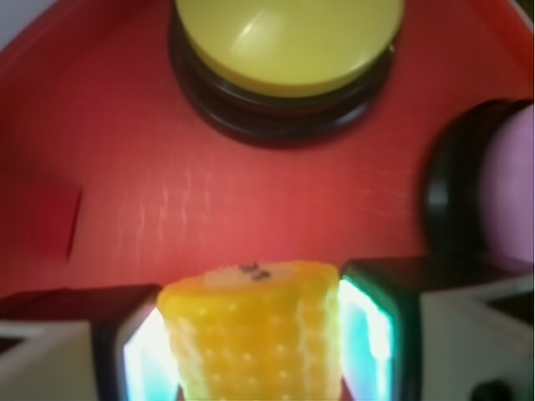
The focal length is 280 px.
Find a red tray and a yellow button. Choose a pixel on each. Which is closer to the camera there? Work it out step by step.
Red tray: at (180, 200), depth ~ 10.9 cm
Yellow button: at (276, 48), depth ~ 7.9 cm
Comparison: 7.9 < 10.9
Answer: yellow button
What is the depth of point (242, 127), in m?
0.101
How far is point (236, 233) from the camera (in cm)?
10.8
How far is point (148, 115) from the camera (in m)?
0.112
